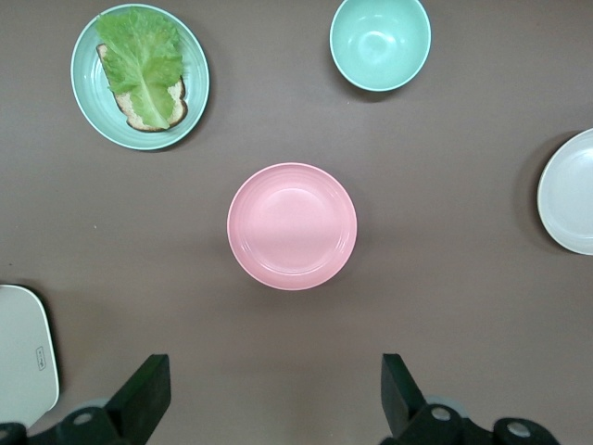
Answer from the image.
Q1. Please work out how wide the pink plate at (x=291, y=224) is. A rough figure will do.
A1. 8 in

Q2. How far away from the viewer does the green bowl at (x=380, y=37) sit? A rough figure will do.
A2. 20 in

